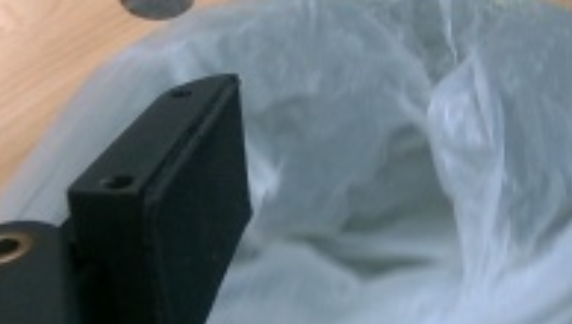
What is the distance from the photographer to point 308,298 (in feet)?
1.053

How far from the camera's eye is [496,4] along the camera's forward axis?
40.7cm

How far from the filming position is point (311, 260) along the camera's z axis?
33.2 cm

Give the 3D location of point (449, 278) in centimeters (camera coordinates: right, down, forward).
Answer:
(8.5, 6.0, 32.4)

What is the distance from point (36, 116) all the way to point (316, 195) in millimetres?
169

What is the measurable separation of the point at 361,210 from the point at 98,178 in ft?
0.894

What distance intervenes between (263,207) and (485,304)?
4.97 inches

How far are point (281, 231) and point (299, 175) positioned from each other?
3.4cm

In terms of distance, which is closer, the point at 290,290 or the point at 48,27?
the point at 290,290

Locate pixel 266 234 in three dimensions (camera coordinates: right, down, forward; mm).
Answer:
(-8, 37, 343)

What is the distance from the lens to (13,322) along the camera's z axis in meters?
0.070

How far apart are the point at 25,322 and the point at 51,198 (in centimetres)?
29.9

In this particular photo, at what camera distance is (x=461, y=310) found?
308 millimetres

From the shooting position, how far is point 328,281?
0.326 meters

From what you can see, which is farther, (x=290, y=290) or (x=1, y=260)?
(x=290, y=290)

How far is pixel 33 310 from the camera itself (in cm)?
7.2

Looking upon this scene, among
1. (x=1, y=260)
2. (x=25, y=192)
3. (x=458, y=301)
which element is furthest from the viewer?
(x=25, y=192)

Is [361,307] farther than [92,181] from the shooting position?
Yes

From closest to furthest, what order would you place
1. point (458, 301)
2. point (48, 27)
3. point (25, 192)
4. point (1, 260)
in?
point (1, 260), point (458, 301), point (25, 192), point (48, 27)

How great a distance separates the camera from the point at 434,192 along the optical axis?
1.158ft

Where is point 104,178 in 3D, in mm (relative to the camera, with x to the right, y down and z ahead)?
(-22, 2, 86)

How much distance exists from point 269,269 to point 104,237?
0.823ft

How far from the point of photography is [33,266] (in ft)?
0.258
